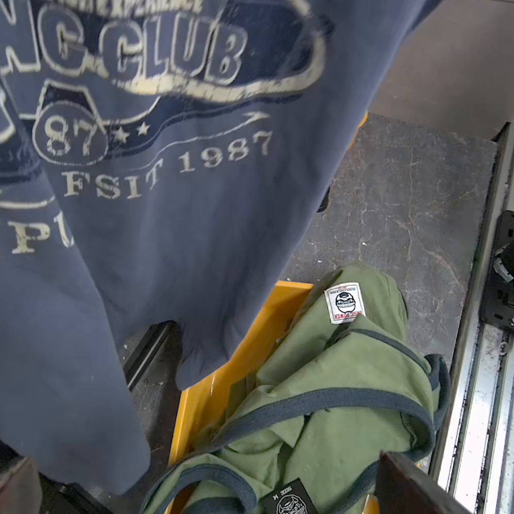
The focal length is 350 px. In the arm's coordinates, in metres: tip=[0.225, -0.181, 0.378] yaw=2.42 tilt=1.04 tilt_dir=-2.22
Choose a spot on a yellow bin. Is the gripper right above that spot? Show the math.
Yellow bin: at (204, 400)
Going straight down, the gripper lands at: (239, 505)
Error right in the picture: about -0.043 m
Error up in the picture: about 0.113 m
Picture right, in the arm's axes = (cos(yaw), sin(yaw)) = (cos(2.42), sin(2.42)) = (-0.751, 0.661)
Picture up, in the arm's axes = (-sin(yaw), cos(yaw)) = (-0.661, -0.751)
Move = error right * picture right + error up * picture up = -0.043 * (-0.751, 0.661) + 0.113 * (-0.661, -0.751) = (-0.042, -0.113) m
Goal = tip + move = (0.225, -0.181) + (-0.042, -0.113) = (0.183, -0.294) m
Distance to move = sqrt((-0.042)^2 + (-0.113)^2) = 0.121 m
Lined up (within 0.02 m)? 0.121 >= 0.02, so no
